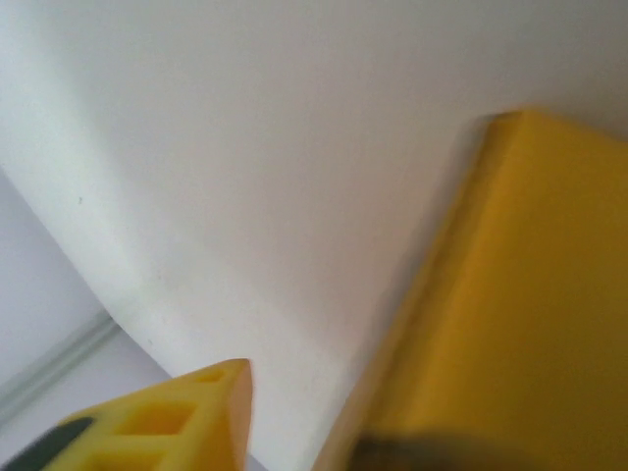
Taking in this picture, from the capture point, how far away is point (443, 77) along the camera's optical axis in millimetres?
53

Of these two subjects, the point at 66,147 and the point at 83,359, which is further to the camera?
the point at 83,359

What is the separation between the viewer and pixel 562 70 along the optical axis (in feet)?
0.15

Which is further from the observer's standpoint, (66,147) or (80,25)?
(66,147)

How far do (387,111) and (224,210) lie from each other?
7.2 cm

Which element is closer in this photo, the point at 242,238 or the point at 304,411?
the point at 242,238

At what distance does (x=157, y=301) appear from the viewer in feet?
0.93

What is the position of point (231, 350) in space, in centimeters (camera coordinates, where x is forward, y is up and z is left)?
(22.6, -6.8, 4.7)

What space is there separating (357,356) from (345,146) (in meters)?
0.08

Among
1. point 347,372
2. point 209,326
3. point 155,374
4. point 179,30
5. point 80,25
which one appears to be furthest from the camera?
point 155,374

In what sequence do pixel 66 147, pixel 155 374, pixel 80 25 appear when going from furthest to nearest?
pixel 155 374, pixel 66 147, pixel 80 25

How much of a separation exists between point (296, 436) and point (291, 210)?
22.1cm

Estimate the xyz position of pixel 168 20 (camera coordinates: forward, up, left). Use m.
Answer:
(0.084, 0.047, 0.031)

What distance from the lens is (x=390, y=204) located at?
74mm

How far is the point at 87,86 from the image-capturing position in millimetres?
132

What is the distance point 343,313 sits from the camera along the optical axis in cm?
11.2

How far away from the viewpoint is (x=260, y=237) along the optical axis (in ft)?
0.38

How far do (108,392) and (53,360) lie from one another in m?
0.10

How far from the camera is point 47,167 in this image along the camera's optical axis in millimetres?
244

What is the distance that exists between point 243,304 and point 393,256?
95 millimetres

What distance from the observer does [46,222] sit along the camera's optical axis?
39.8 centimetres

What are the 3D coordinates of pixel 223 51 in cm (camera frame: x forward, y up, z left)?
(7.8, 3.8, 1.8)

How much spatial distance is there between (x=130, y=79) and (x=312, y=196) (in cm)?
6.7
